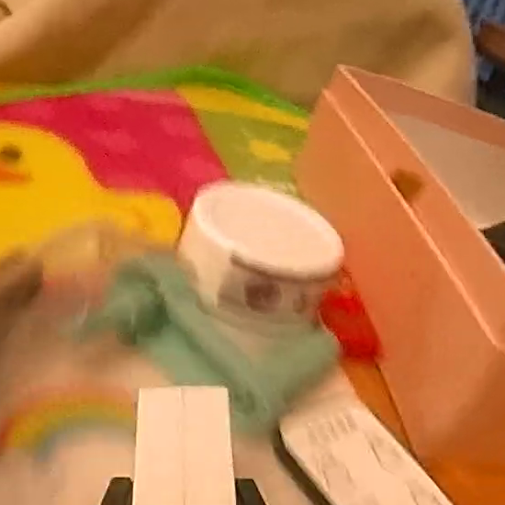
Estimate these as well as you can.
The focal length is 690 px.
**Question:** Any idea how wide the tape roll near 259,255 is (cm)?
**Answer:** 5.1 centimetres

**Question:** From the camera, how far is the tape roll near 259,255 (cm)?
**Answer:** 21.3 centimetres

